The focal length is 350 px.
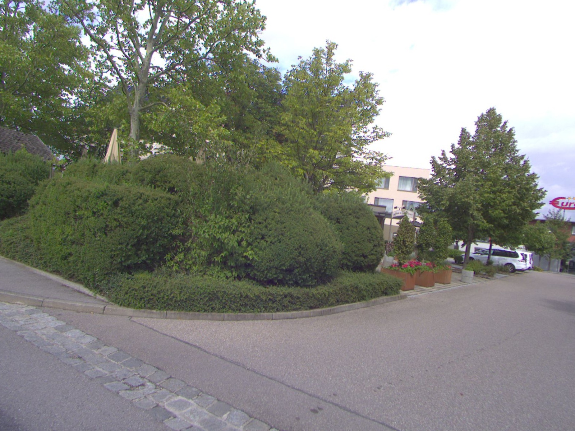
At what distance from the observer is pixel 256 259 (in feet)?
17.8

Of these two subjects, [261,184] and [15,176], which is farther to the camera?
[15,176]

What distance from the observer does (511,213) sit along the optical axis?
18.7m

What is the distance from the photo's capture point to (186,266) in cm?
581

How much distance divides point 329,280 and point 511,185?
16.4 meters

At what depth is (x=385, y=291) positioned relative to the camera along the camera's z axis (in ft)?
26.9

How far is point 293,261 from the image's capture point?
5533 millimetres

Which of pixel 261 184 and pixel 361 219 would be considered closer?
pixel 261 184

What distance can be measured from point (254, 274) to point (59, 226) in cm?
305

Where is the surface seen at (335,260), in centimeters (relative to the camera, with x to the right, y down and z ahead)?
(87, 78, 635)

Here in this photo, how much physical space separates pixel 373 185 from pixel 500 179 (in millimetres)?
8598

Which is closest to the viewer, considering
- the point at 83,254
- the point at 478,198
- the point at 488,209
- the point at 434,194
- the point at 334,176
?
the point at 83,254

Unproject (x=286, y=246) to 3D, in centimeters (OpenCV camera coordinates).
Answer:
(-2, 45, 542)

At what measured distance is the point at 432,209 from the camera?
2027 cm

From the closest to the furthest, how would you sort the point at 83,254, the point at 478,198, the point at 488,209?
the point at 83,254
the point at 478,198
the point at 488,209

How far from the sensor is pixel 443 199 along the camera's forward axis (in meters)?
19.7

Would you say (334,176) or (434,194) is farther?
(434,194)

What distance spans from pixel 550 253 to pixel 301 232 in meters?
65.6

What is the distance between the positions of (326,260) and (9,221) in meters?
6.84

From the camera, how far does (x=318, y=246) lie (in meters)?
5.83

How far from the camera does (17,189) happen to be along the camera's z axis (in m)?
7.90

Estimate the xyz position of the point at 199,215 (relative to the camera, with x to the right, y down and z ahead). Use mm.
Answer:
(-1439, 3, 5862)

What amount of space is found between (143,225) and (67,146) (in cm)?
2334
